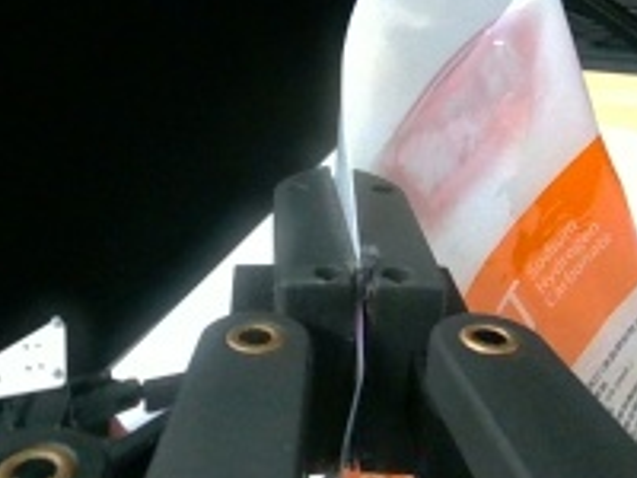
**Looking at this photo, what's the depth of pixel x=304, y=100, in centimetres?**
Around 138.2 cm.

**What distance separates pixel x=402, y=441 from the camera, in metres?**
Around 0.087 m.

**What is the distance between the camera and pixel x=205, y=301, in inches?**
Around 23.8 in.

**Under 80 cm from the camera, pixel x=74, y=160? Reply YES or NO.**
NO.

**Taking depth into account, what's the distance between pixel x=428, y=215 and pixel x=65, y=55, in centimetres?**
Around 108.9 cm.

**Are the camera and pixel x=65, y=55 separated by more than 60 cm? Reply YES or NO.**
YES.

